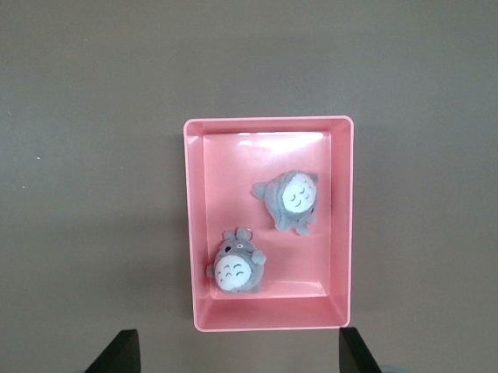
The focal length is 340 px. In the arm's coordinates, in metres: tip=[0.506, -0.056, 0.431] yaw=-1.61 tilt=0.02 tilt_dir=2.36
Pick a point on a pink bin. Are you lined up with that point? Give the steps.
Pink bin: pixel (233, 153)
Where the gripper would land: (256, 211)
Error right in the picture: about -0.038 m
Error up in the picture: about 0.103 m
Picture right, in the arm's axes = (cos(yaw), sin(yaw)) = (cos(-1.61), sin(-1.61)) = (-0.039, -0.999)
Picture up, in the arm's axes = (-sin(yaw), cos(yaw)) = (0.999, -0.039)
Move = error right * picture right + error up * picture up = -0.038 * (-0.039, -0.999) + 0.103 * (0.999, -0.039) = (0.104, 0.034) m
New position = tip + move = (0.506, -0.056) + (0.104, 0.034) = (0.610, -0.022) m
Length of the move = sqrt(0.104^2 + 0.034^2) = 0.109 m
Lined up (within 0.02 m)? 0.109 >= 0.02, so no
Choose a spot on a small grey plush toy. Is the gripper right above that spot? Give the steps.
Small grey plush toy: pixel (237, 271)
Where the gripper would land: (256, 211)
Error right in the picture: about -0.031 m
Error up in the picture: about -0.084 m
Picture right, in the arm's axes = (cos(yaw), sin(yaw)) = (cos(-1.61), sin(-1.61)) = (-0.039, -0.999)
Picture up, in the arm's axes = (-sin(yaw), cos(yaw)) = (0.999, -0.039)
Move = error right * picture right + error up * picture up = -0.031 * (-0.039, -0.999) + (-0.084) * (0.999, -0.039) = (-0.083, 0.034) m
New position = tip + move = (0.506, -0.056) + (-0.083, 0.034) = (0.423, -0.022) m
Length of the move = sqrt((-0.083)^2 + 0.034^2) = 0.090 m
Lined up (within 0.02 m)? 0.090 >= 0.02, so no
